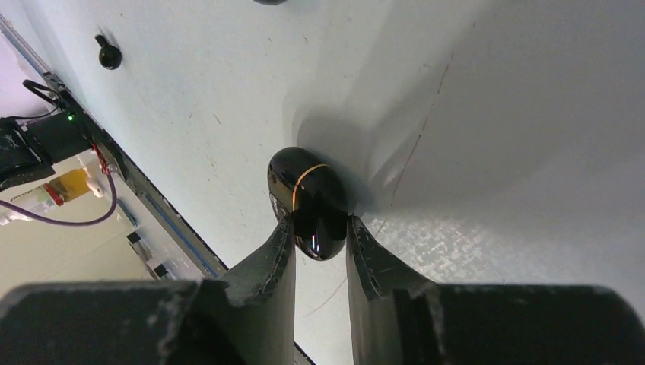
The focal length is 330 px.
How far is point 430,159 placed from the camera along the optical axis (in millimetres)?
110

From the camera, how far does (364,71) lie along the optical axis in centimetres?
10.9

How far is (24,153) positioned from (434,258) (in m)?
0.528

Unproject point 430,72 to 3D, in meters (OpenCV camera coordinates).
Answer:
(0.030, -0.032, 0.094)

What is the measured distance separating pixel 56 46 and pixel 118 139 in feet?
0.395

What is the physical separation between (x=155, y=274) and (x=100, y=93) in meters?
0.723

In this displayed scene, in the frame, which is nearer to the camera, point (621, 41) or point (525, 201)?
point (621, 41)

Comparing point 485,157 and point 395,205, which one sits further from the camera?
point 395,205

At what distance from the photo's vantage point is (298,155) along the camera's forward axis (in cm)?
14.8

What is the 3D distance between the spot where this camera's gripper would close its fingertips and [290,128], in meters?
0.046

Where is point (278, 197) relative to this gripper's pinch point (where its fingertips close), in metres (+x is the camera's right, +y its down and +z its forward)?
(-0.021, -0.011, 0.003)

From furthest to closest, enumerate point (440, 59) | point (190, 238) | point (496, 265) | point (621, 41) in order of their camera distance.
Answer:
point (190, 238)
point (496, 265)
point (440, 59)
point (621, 41)

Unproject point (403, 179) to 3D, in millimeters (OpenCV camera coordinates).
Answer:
(29, -2, 123)

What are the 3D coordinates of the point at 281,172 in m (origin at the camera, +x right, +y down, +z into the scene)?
(-0.020, -0.005, 0.146)

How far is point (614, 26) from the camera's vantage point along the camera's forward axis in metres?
0.064

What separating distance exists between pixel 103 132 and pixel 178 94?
1.070 ft

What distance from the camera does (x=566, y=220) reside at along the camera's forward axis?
9.0 cm

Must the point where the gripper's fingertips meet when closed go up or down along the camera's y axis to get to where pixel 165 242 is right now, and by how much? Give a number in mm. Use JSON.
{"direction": "down", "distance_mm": 91}

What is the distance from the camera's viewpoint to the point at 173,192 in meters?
0.375

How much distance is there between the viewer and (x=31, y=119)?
46.8 centimetres

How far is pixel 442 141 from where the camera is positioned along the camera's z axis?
103 millimetres

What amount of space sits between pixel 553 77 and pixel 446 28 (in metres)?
0.028

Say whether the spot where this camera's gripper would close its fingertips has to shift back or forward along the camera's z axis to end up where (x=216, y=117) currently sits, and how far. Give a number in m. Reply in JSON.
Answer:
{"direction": "forward", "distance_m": 0.052}

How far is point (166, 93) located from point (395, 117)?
189 millimetres

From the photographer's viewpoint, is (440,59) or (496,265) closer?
(440,59)

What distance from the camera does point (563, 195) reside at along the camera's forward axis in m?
0.087

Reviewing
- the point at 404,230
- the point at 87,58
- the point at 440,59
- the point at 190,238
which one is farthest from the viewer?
the point at 190,238
